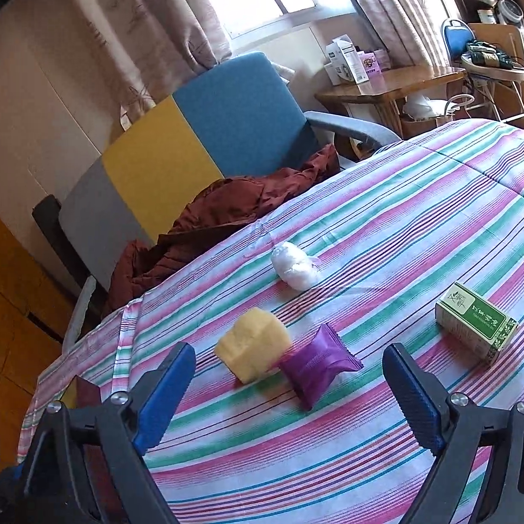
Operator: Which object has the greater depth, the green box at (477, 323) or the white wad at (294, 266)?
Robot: The white wad
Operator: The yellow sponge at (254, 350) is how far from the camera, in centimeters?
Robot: 22.4 cm
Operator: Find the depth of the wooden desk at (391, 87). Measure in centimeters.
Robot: 66.7 cm
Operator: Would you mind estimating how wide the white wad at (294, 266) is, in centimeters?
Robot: 4.3 cm
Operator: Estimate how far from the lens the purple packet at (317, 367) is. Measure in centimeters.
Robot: 20.2 cm
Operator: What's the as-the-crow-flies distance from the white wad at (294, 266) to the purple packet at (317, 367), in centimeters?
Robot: 12.7 cm
